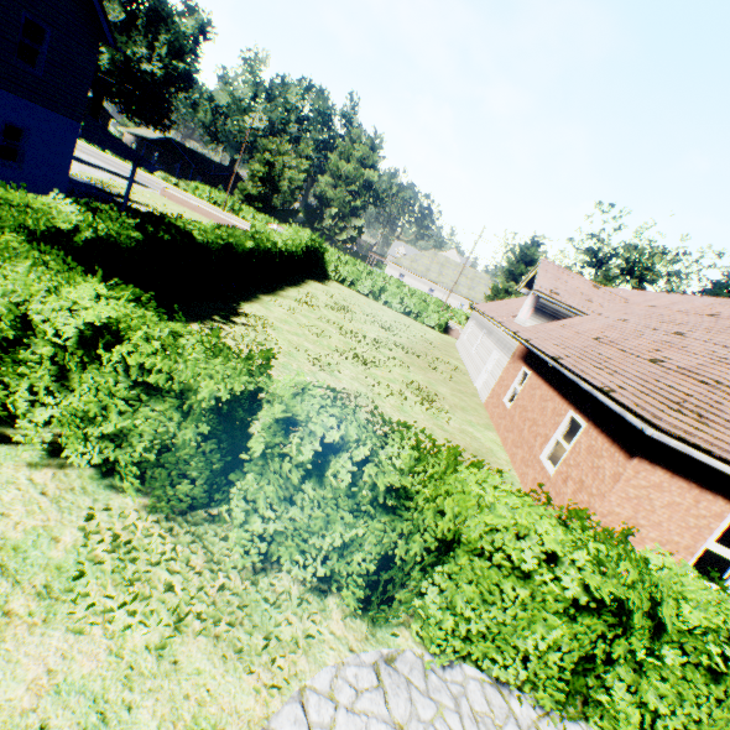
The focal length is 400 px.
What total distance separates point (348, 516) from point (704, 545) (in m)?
7.78

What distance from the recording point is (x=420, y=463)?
4.59m

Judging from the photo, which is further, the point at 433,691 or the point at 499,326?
the point at 499,326

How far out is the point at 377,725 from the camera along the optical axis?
3981 mm

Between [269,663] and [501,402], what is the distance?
13.6m

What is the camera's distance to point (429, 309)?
3485 centimetres

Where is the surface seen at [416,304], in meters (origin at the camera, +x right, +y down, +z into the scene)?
(4.53, -5.34, 34.76)

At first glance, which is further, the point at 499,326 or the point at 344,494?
the point at 499,326

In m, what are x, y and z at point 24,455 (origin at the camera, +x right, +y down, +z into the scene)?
(-4.28, 1.13, 5.00)

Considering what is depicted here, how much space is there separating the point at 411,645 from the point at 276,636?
1.77 meters

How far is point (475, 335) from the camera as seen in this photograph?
2646 cm

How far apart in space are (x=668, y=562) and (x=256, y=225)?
36335 millimetres

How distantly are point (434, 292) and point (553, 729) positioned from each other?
189 feet

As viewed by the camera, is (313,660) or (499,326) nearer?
(313,660)

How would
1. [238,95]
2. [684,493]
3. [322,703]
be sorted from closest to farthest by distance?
[322,703], [684,493], [238,95]

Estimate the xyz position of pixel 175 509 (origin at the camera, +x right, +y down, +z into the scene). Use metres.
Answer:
(-2.51, 1.90, 5.28)

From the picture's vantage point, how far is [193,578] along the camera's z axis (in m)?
4.50

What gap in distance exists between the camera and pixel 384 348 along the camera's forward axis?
1944 cm

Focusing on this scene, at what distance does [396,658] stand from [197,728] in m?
2.28

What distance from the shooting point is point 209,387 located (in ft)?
14.4

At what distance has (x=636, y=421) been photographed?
303 inches

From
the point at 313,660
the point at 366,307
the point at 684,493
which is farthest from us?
the point at 366,307

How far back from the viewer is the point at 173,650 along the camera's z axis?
150 inches
